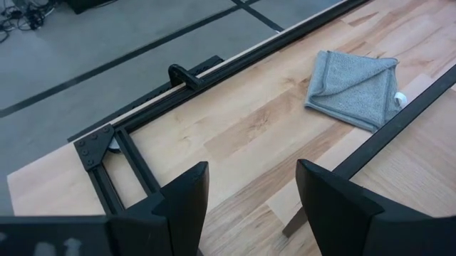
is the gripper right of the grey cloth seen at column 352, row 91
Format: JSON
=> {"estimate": false}
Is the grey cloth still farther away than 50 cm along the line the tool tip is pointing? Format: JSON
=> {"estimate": false}
